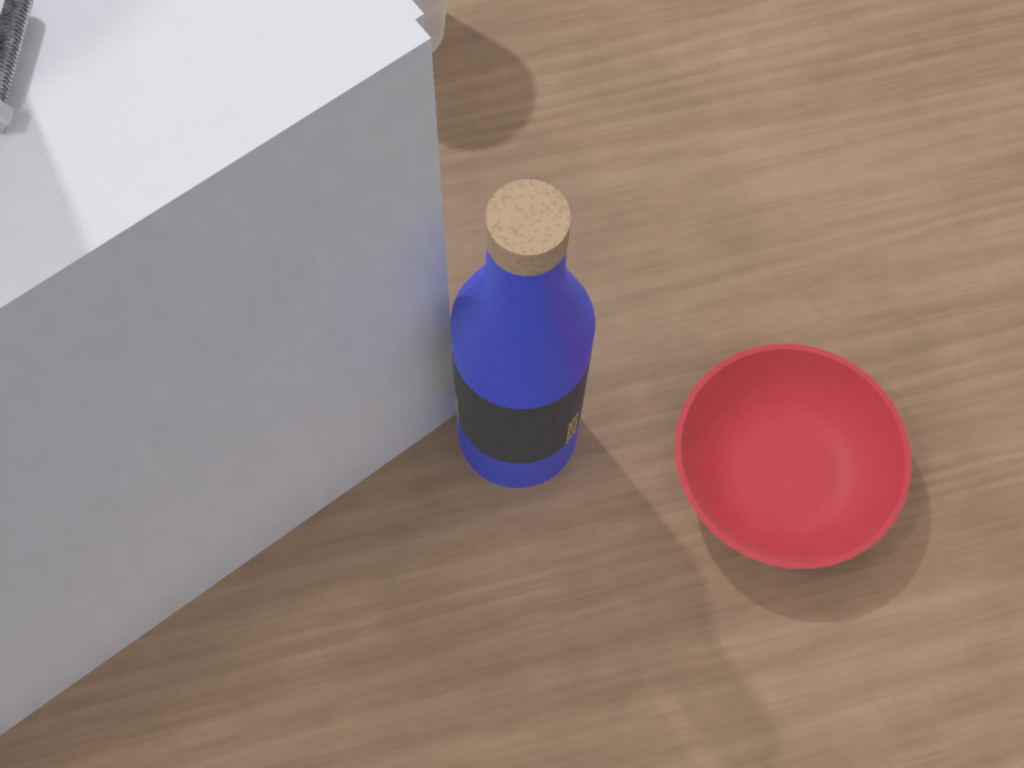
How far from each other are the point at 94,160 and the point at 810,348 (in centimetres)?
40.3

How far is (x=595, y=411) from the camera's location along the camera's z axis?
72.0 centimetres

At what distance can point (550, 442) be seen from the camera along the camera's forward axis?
25.57 inches

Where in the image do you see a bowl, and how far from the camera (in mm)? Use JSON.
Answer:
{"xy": [793, 456], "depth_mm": 709}

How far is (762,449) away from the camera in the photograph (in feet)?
2.329

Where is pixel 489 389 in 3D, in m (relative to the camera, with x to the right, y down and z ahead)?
(-0.009, 0.002, 0.585)

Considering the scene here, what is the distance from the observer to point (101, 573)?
58.1 centimetres

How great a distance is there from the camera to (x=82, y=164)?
400 mm

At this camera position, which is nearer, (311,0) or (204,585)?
(311,0)

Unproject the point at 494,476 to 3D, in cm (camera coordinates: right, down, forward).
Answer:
(-0.9, 4.5, 69.5)

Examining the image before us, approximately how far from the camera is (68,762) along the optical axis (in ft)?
2.151

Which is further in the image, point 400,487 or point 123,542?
point 400,487

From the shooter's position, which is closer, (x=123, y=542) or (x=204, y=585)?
(x=123, y=542)

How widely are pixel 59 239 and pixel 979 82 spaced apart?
57.1 cm

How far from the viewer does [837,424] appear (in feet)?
2.332

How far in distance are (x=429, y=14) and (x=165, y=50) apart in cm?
35.8

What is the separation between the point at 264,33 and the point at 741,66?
435 millimetres

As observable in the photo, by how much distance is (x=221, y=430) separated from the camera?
545mm
